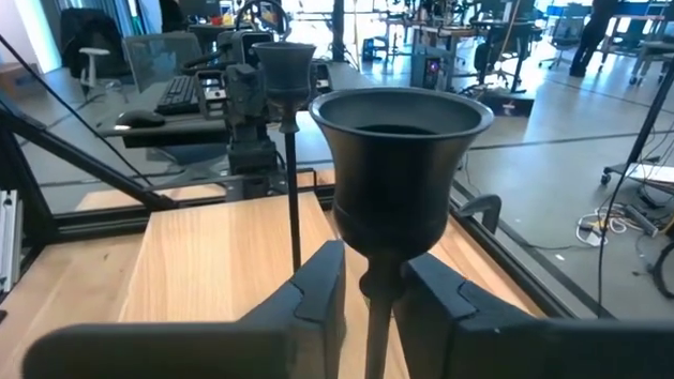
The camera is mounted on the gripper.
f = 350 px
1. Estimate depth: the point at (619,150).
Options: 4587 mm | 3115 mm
3115 mm
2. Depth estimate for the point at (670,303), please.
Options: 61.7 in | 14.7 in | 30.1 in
61.7 in
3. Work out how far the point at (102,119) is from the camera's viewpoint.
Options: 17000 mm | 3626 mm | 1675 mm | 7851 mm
3626 mm
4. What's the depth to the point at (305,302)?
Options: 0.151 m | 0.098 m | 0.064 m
0.064 m
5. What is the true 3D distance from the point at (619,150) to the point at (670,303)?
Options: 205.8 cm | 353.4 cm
205.8 cm
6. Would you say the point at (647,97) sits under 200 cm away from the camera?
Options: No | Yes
No
